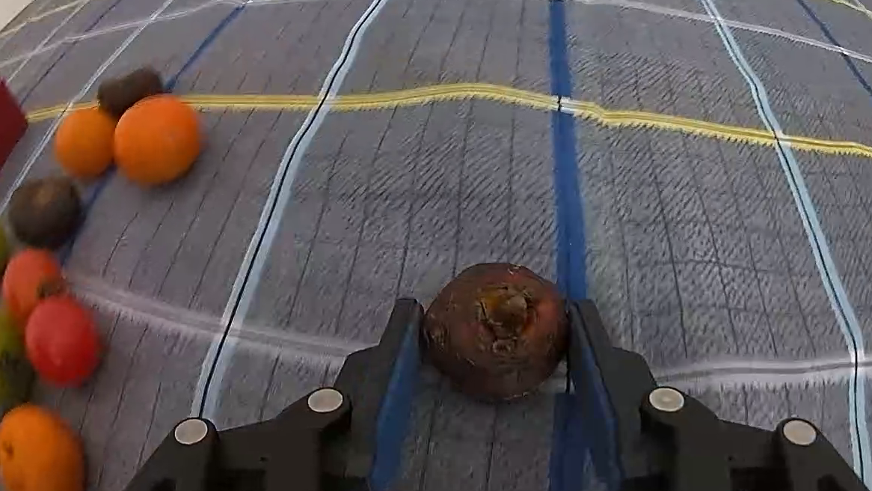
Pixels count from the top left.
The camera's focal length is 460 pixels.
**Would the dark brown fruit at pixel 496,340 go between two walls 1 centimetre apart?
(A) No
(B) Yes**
A

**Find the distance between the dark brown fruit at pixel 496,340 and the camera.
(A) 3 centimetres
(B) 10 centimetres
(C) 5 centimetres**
B

